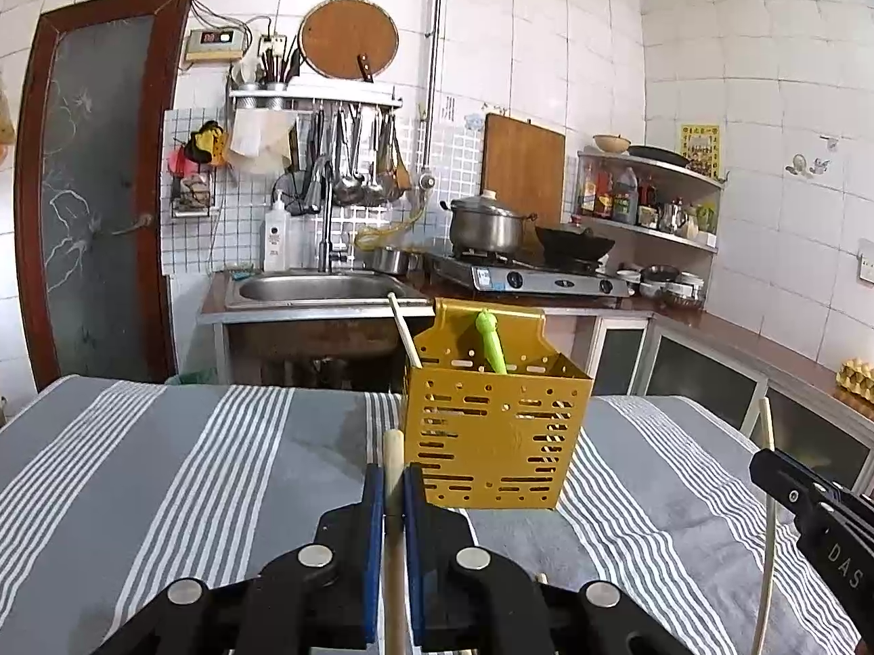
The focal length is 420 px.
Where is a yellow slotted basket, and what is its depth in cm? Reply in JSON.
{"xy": [492, 439], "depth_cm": 32.6}
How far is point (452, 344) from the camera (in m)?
0.37
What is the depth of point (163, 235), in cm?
124.2
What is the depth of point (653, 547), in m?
0.29
